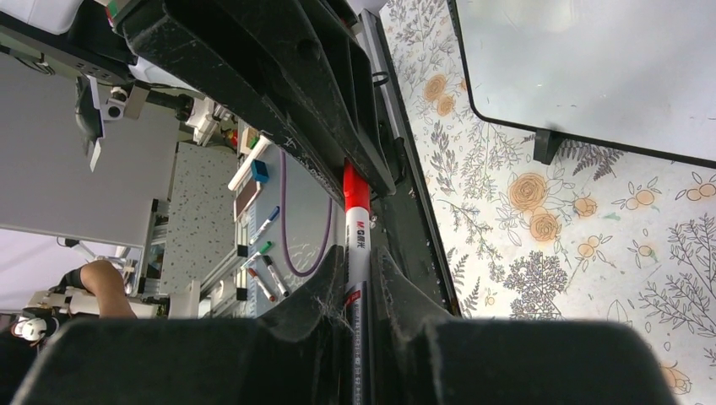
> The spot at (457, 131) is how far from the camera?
roughly 46 centimetres
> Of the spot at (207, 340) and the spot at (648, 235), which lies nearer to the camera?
the spot at (207, 340)
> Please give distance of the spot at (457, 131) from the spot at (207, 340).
roughly 46 centimetres
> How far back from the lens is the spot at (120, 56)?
roughly 42 centimetres
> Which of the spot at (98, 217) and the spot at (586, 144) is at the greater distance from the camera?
the spot at (98, 217)
